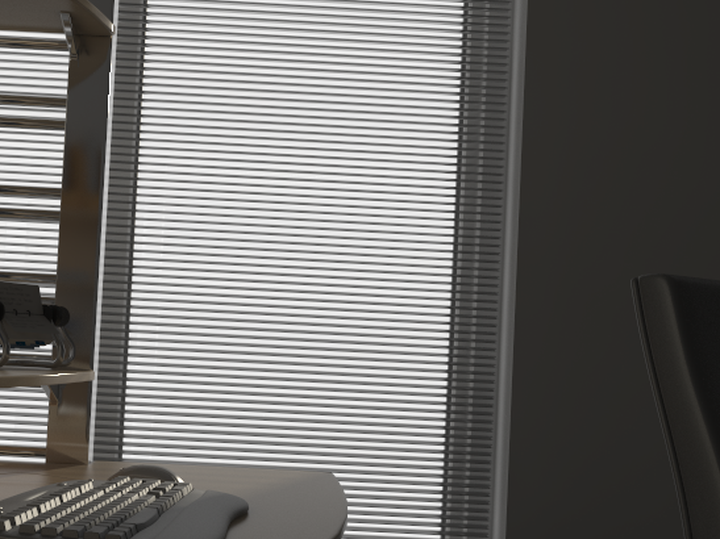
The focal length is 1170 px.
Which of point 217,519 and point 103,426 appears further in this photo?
point 103,426

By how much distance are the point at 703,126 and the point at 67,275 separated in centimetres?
173

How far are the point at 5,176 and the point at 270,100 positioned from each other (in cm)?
71

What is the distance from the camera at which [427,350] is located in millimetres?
3054

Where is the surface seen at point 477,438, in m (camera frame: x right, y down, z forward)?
(0.29, 0.42, 2.93)

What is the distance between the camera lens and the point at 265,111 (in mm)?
3042

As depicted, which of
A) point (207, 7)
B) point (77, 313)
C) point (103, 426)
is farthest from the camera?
point (207, 7)

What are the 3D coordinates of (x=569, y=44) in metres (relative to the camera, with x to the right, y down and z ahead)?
(0.51, -0.56, 2.96)

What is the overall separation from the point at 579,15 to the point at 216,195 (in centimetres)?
101

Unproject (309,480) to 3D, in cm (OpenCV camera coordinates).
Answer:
(-8, 34, 189)

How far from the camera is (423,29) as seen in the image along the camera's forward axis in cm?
300

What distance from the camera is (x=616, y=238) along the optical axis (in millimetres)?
2940

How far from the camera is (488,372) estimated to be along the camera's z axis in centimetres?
295

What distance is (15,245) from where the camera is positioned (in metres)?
2.82

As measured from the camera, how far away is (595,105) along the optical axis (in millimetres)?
2955

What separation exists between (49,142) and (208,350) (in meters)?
0.65

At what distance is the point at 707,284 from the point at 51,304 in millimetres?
1102

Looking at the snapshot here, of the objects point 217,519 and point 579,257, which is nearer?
point 217,519

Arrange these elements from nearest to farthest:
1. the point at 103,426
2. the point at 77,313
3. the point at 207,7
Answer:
1. the point at 77,313
2. the point at 103,426
3. the point at 207,7

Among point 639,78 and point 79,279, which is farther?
point 639,78

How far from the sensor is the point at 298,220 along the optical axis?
2.91 metres

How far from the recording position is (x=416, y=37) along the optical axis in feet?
9.85

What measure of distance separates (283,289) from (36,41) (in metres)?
1.09
